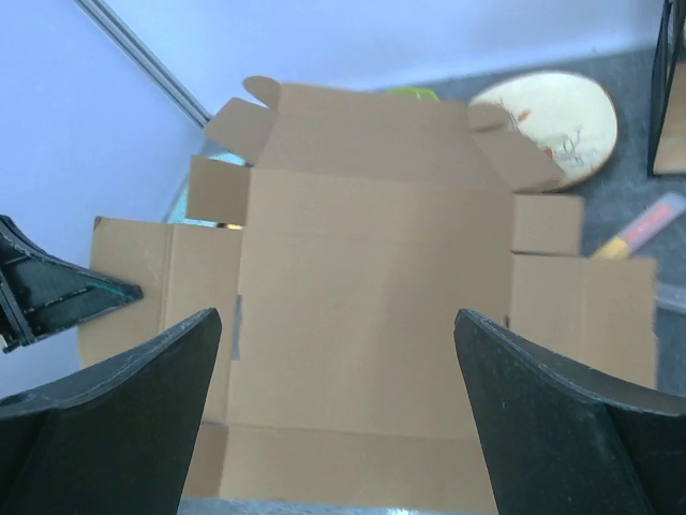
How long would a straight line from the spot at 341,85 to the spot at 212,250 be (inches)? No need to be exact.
21 in.
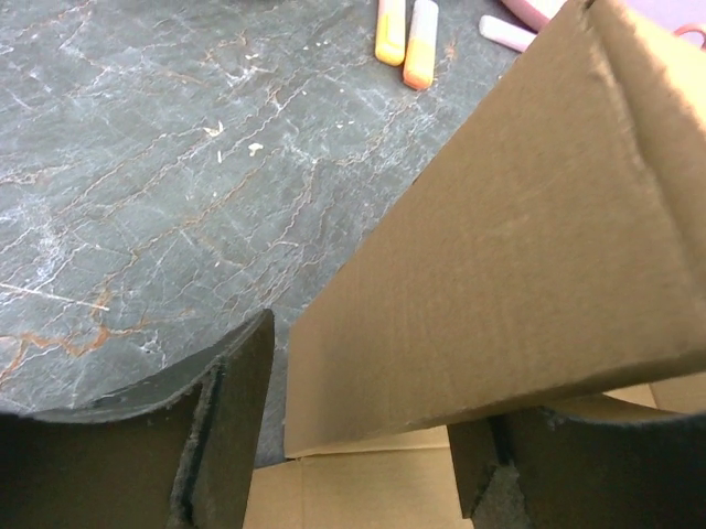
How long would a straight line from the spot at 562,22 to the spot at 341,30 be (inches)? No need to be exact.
12 in.
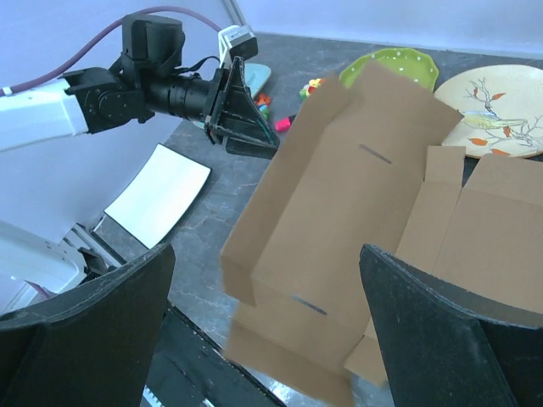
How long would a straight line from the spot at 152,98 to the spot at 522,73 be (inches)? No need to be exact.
23 in.
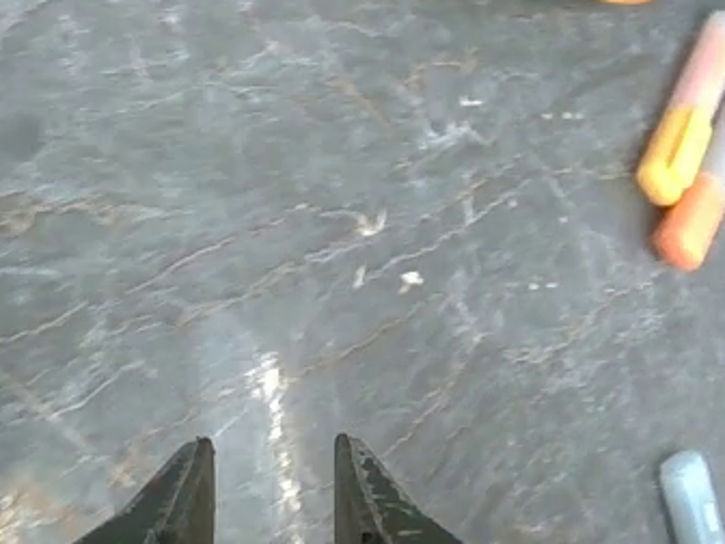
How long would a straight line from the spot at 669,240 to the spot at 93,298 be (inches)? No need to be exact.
10 in.
